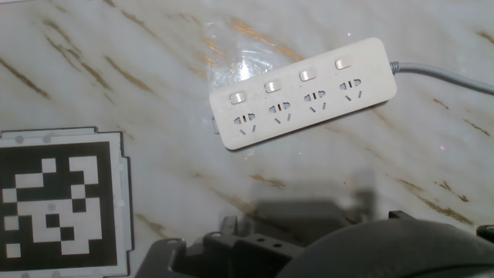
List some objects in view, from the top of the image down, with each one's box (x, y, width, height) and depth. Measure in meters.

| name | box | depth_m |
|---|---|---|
| clear plastic bag | [202, 18, 100, 74] | 0.425 |
| white power strip | [209, 38, 188, 112] | 0.396 |

